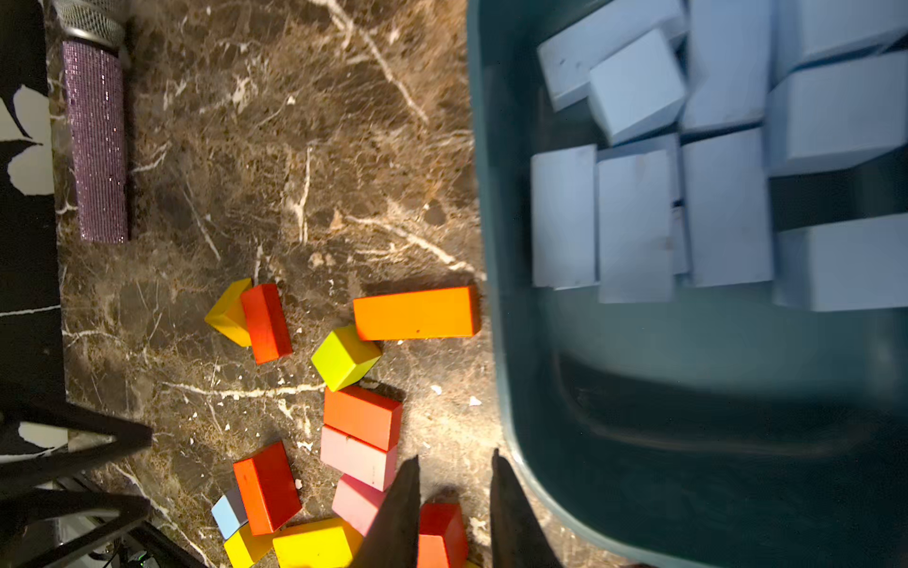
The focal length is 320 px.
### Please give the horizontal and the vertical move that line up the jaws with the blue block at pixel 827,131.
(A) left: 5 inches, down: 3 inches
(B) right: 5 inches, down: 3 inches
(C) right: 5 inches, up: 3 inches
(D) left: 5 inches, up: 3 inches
C

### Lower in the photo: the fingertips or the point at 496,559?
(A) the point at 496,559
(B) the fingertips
A

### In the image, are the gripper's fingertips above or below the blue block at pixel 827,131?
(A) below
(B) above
A

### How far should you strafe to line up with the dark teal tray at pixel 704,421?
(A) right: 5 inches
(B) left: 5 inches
A

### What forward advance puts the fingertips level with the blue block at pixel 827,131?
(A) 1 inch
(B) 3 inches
B

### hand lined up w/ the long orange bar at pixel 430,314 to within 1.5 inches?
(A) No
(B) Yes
B

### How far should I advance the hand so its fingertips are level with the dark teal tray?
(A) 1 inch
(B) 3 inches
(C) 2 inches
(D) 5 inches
C

